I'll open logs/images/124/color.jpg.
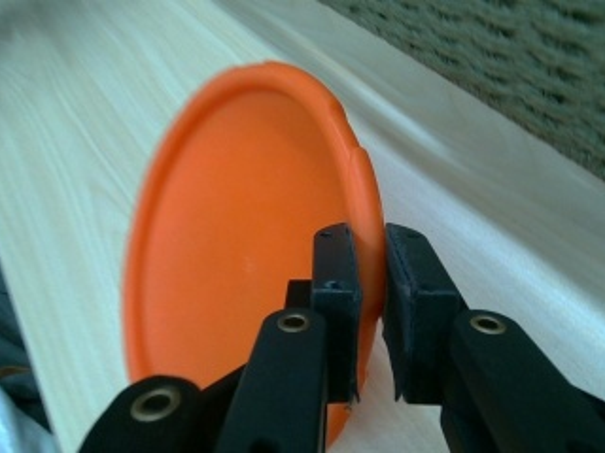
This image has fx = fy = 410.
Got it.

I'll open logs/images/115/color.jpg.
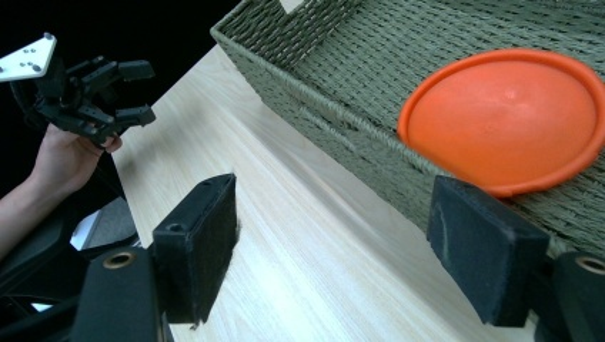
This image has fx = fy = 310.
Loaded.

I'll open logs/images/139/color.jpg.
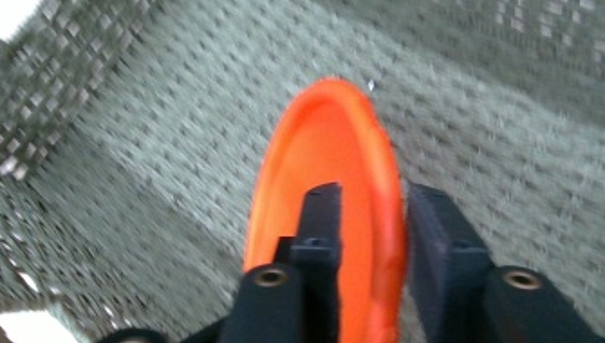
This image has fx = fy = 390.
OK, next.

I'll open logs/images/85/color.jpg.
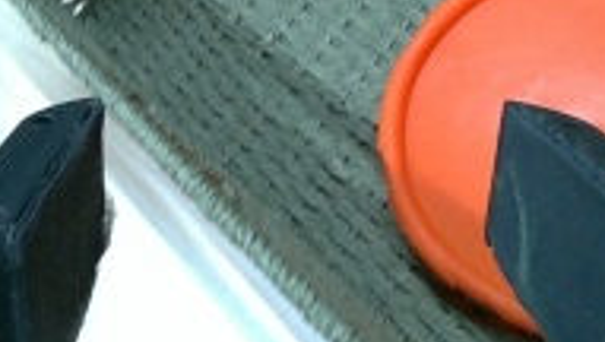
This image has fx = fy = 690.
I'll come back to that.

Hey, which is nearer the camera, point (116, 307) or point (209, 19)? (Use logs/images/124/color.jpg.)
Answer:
That's point (116, 307).
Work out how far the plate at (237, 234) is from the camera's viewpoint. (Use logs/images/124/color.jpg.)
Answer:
The depth is 179 mm.
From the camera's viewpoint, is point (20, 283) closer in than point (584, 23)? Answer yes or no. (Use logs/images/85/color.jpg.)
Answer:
yes
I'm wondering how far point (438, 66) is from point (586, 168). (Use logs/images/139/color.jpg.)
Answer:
About 98 mm apart.
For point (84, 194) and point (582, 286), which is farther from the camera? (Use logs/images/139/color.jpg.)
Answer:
Point (84, 194), I'd say.
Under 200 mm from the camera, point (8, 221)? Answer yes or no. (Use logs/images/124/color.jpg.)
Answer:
no
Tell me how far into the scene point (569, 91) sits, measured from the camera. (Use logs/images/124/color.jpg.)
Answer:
Roughly 141 mm.
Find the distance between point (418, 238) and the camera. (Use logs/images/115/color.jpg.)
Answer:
Point (418, 238) sits about 257 mm away.
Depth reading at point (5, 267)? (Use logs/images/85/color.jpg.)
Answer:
I'd estimate 67 mm.
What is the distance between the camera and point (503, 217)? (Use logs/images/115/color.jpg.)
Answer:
72 mm from the camera.
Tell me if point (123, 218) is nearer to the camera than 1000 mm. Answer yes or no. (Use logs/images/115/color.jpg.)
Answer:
no
